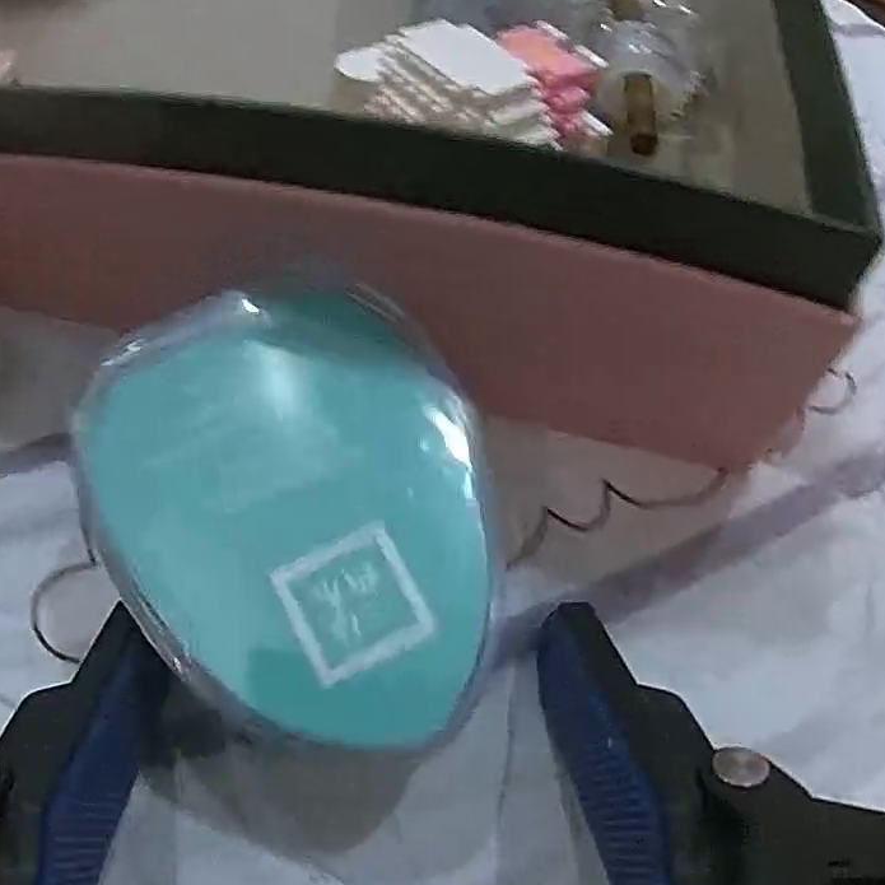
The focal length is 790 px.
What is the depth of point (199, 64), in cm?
19.1
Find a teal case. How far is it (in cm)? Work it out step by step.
Position in the image: (275, 455)
Endpoints: (97, 548), (484, 499)
Span in pixels = sqrt((484 - 97)^2 + (548 - 499)^2) = 390 px
Real span: about 5.0 cm
Distance from the camera = focal length * real span / span in pixels = 790 * 5.0 / 390 = 10.1 cm
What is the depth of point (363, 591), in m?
0.094
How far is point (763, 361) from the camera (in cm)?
10.5
